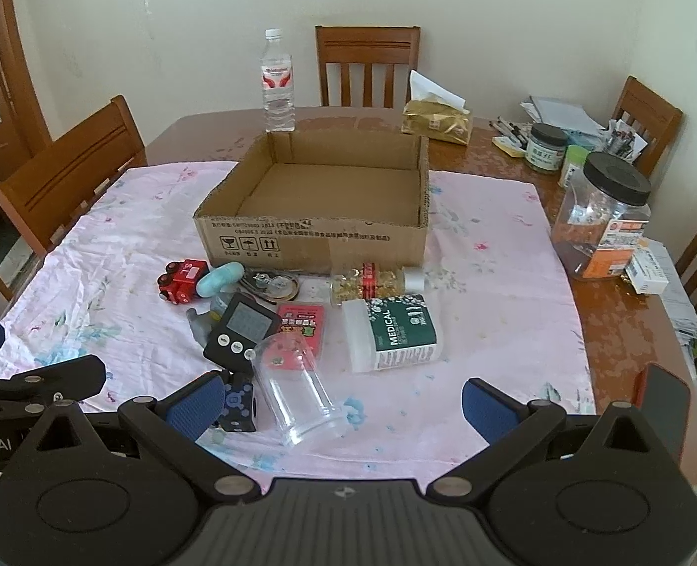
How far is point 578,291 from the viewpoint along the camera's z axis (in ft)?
1.274

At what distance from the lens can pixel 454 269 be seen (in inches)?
16.23

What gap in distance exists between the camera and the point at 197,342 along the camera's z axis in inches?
13.83

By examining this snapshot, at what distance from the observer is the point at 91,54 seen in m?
1.185

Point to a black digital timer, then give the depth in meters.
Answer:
(242,332), 0.327 meters

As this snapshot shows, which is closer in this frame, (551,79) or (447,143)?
(447,143)

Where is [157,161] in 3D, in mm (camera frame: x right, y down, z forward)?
(-389, -251, 656)

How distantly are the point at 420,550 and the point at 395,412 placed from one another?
27.1cm

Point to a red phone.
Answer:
(664, 408)

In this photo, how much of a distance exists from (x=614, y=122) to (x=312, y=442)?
0.615 m

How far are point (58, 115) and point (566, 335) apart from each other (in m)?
2.349

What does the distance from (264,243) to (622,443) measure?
1.204 ft

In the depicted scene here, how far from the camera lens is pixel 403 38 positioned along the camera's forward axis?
44.17 inches

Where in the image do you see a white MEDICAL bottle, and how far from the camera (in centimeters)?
(397, 332), 31.0 centimeters

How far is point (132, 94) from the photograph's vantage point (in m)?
1.368

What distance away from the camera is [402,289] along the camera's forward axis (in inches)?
13.89

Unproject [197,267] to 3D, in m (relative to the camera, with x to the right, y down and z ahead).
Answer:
(-0.170, -0.018, 0.392)

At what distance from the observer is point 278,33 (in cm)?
56.0

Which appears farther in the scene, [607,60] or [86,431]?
[607,60]

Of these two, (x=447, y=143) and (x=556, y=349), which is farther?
(x=447, y=143)

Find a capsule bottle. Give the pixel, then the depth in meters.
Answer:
(376, 282), 0.352 meters
